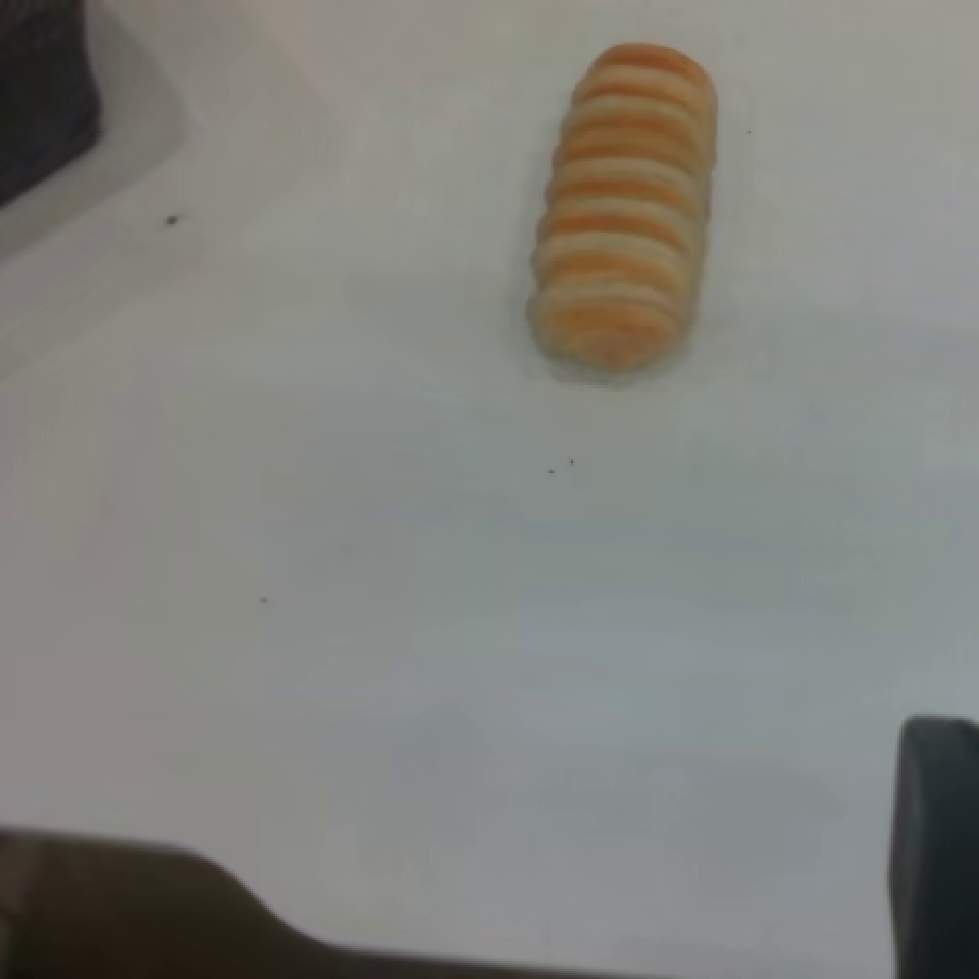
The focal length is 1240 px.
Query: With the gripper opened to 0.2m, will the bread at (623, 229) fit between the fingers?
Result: Yes
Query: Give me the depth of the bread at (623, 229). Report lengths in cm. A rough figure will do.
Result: 46cm
